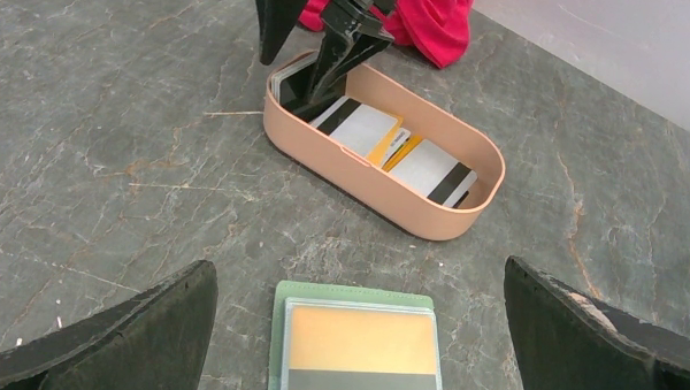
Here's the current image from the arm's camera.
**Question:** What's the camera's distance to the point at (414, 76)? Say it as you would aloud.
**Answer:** Fifty-one centimetres

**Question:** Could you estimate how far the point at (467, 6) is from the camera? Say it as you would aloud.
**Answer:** Fifty-four centimetres

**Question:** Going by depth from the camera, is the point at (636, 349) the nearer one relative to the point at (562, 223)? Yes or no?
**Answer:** Yes

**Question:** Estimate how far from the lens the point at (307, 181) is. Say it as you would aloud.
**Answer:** Thirty-eight centimetres

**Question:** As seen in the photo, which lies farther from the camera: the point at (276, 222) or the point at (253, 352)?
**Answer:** The point at (276, 222)

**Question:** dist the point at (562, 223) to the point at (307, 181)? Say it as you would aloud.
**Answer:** Twenty-two centimetres

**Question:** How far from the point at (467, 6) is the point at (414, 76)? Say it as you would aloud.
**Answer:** Eleven centimetres

